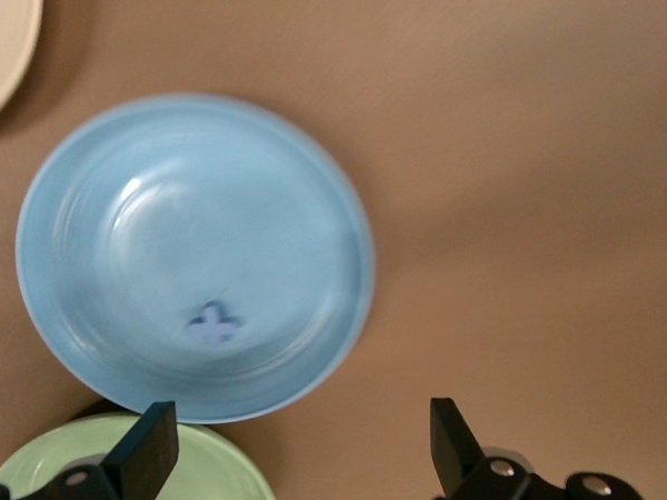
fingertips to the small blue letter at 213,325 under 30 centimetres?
Yep.
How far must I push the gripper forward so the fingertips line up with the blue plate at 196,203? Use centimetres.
10.1 centimetres.
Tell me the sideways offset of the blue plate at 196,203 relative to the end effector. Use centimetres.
Left: 6.9 centimetres.
